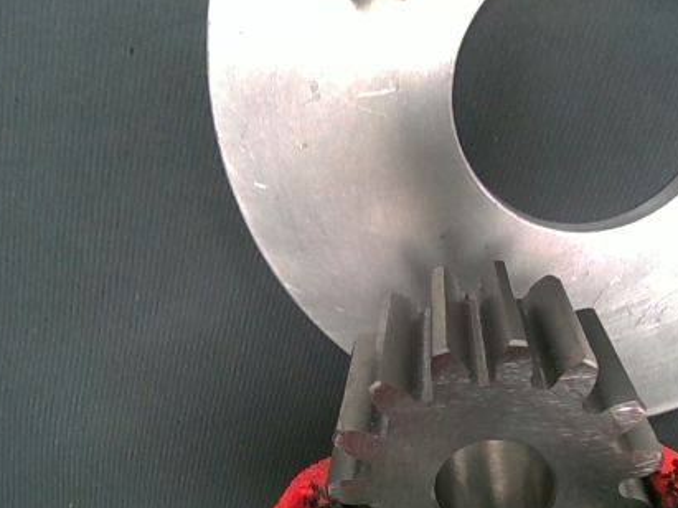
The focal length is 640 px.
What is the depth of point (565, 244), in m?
0.12
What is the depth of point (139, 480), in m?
0.15
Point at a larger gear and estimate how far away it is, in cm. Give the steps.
Pixel: (454, 484)
Endpoints: (343, 404), (655, 470)
Size in pixels = √((655 - 343)² + (470 - 404)²) = 319 px
Actual size ≈ 4.0 cm
Depth = focal length · actual size / size in pixels = 640 · 4.0 / 319 = 8.0 cm
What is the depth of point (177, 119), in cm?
11.9
